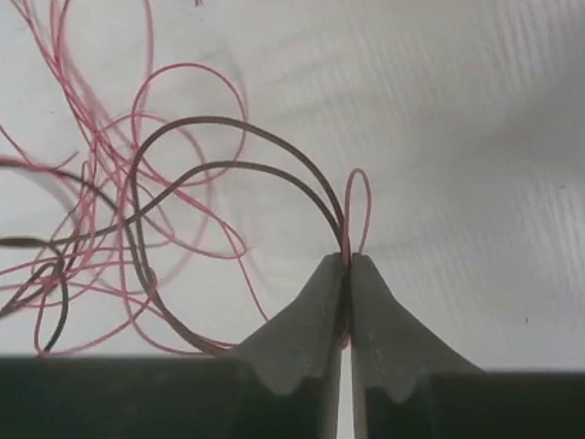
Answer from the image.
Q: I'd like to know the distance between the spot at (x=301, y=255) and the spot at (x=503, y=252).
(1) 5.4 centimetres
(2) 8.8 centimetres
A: 2
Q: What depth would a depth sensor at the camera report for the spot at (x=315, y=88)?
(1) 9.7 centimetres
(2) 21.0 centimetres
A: 2
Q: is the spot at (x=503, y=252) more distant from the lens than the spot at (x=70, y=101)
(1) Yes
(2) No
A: 2
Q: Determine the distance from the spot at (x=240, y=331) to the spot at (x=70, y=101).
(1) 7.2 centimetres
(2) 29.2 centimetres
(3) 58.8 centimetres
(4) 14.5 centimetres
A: 4
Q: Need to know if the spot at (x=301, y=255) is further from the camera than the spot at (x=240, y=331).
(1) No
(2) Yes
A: 1
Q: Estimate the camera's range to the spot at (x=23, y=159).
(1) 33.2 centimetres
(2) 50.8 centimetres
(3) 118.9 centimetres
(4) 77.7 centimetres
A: 1
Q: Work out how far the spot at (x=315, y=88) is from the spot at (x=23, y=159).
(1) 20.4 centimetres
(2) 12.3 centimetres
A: 1
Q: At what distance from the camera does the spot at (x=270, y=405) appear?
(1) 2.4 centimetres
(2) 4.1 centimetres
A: 2
